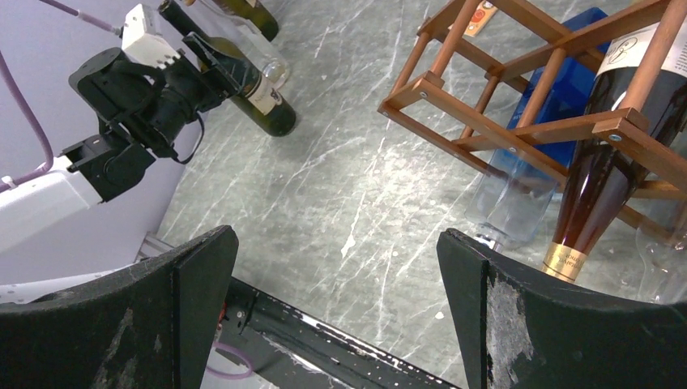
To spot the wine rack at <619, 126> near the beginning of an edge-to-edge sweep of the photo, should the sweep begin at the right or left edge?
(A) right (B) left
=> (A) right
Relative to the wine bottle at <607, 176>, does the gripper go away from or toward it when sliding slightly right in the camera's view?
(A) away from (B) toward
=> (B) toward
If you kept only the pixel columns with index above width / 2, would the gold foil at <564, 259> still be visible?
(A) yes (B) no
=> (A) yes
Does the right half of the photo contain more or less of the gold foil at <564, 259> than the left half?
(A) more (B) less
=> (A) more
